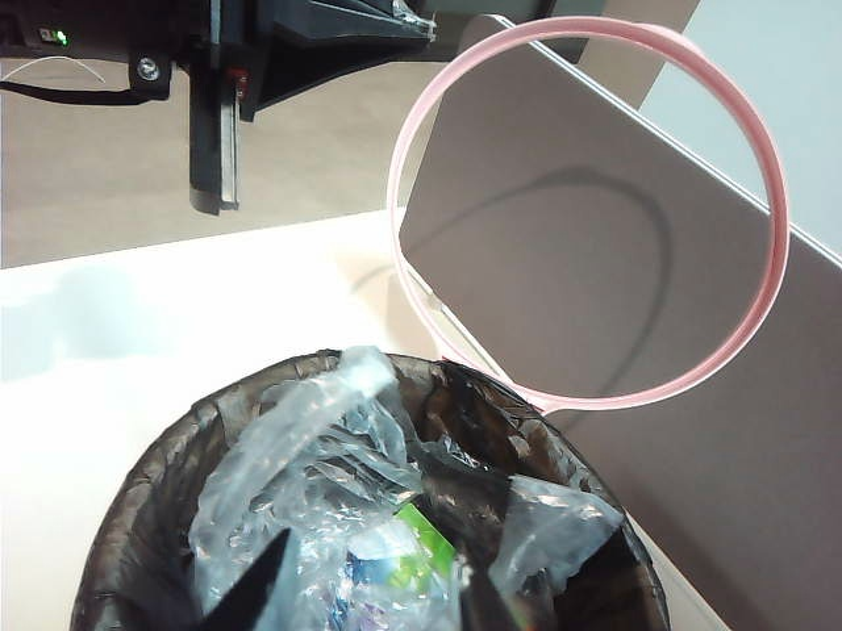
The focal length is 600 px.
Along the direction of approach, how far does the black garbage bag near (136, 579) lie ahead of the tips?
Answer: 3.2 inches
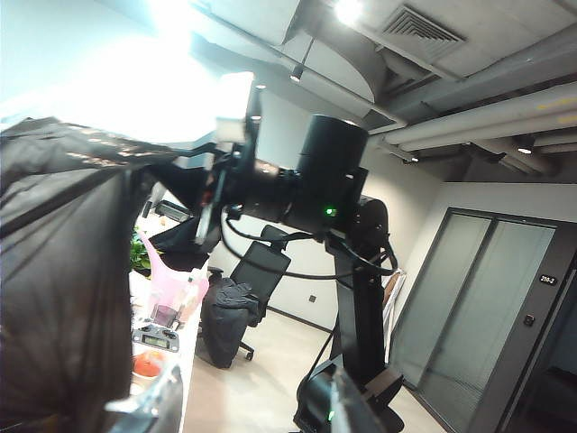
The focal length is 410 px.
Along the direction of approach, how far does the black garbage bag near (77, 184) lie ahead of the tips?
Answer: 8.6 inches
